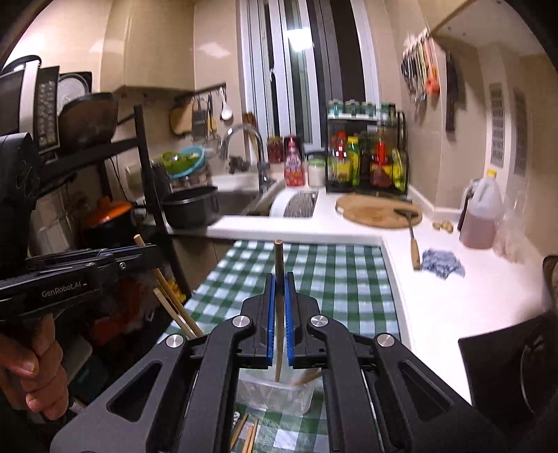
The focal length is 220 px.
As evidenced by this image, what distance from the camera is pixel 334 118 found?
2.870 feet

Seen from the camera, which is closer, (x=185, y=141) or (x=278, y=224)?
(x=278, y=224)

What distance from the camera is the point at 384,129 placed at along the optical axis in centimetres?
87.4

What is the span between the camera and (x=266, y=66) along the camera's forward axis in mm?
1041

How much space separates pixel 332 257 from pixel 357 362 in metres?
0.569

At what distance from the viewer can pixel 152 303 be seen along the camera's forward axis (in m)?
0.816

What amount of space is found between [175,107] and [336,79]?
102.4cm

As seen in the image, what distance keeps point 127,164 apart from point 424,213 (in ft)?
4.682

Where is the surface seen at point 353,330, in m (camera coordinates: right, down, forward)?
(0.148, 0.203, 0.373)

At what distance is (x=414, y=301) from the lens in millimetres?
349

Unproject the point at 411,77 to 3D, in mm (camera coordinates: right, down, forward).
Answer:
(571, -649, 618)

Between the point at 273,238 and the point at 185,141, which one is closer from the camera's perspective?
the point at 273,238

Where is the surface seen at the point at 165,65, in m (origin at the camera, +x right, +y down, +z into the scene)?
(-0.609, -0.872, 0.773)

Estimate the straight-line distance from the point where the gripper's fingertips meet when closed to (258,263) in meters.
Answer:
0.498

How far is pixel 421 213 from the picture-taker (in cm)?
68.4

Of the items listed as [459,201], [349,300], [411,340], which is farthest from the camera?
[459,201]

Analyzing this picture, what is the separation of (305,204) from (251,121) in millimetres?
661

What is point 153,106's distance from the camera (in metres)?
0.997

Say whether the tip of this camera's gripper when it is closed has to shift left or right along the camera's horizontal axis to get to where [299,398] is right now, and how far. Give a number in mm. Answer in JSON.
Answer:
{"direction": "right", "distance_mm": 25}

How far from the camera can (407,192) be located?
0.880 meters

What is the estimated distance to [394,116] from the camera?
824mm

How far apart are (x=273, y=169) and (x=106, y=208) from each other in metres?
0.882

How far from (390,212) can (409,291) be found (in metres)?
0.403

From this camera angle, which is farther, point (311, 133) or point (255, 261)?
point (311, 133)

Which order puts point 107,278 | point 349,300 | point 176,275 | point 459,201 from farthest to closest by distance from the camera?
1. point 176,275
2. point 459,201
3. point 349,300
4. point 107,278

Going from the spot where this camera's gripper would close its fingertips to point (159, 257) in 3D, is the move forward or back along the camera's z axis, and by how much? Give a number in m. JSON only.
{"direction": "forward", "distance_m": 0.023}

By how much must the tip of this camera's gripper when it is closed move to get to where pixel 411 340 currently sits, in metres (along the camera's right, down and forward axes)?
(0.222, 0.153, 0.143)
